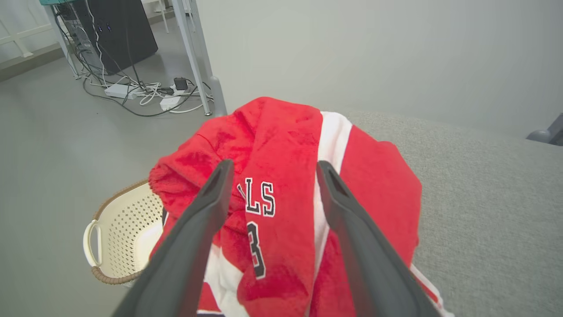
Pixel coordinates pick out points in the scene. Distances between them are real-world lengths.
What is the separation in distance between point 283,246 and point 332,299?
3.8 centimetres

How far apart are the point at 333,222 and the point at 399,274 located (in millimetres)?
28

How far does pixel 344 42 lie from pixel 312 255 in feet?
1.93

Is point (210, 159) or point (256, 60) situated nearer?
point (210, 159)

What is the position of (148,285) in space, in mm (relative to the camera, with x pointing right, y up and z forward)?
(-34, -34, 54)

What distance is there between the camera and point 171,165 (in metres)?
0.18

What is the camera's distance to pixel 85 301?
0.51m

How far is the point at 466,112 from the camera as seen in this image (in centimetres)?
54.5

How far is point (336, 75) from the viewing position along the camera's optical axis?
2.090 feet

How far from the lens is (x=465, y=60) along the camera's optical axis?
1.569 feet

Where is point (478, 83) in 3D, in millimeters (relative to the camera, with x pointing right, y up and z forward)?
(476, 166, 493)

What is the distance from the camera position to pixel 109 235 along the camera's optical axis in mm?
429

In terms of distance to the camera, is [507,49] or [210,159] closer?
[210,159]

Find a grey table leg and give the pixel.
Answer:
(189, 48)

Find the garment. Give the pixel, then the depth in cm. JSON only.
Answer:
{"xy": [285, 175], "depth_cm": 16.7}

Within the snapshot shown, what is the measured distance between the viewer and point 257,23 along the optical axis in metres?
0.64

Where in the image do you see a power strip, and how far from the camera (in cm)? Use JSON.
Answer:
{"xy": [137, 90], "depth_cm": 135.1}

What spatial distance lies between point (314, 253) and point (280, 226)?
2.8 centimetres

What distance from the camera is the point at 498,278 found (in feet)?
0.54

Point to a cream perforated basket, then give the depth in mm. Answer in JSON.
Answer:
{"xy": [123, 233], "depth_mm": 471}

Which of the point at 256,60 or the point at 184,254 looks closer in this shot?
the point at 184,254
